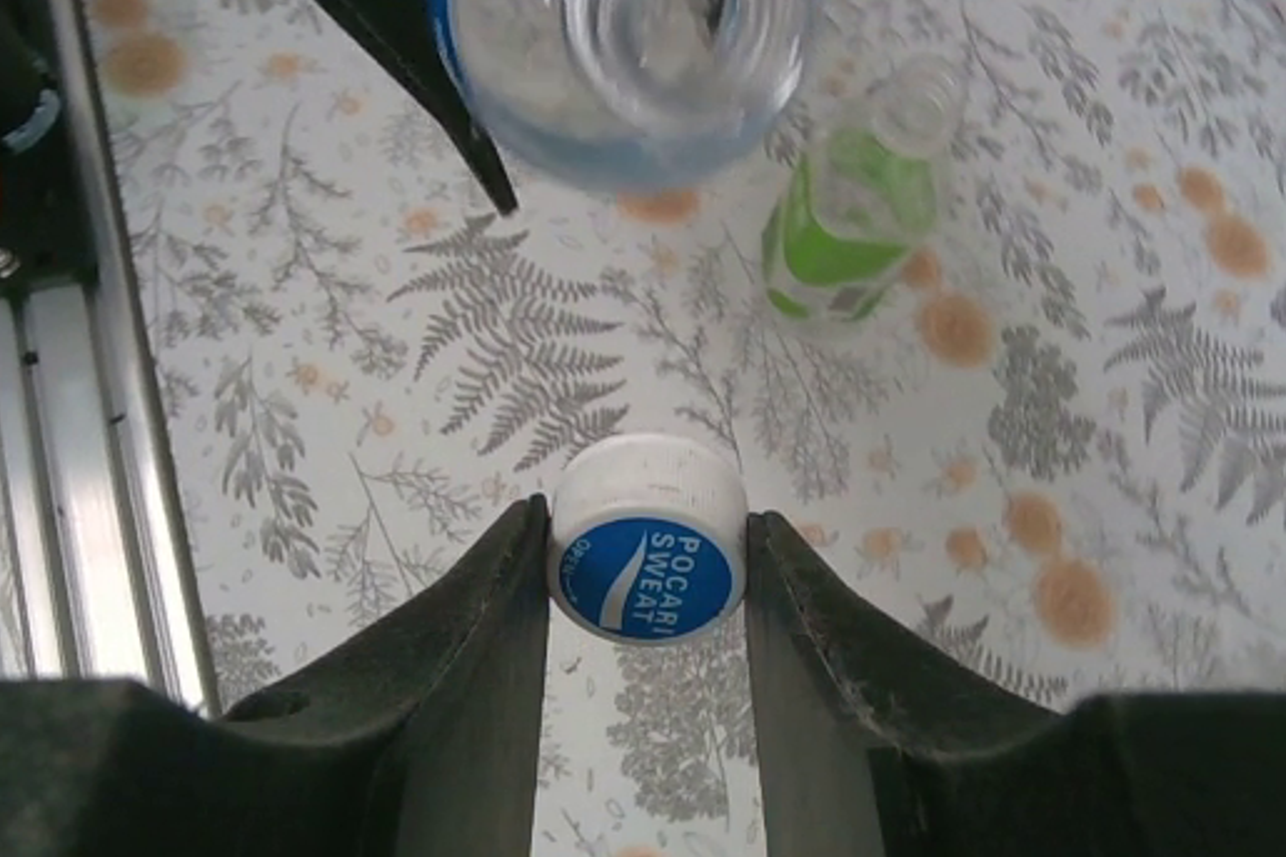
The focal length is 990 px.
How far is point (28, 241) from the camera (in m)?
0.438
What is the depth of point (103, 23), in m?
0.502
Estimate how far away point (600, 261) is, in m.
0.494
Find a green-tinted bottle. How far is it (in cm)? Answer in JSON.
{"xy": [852, 221], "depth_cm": 40.1}
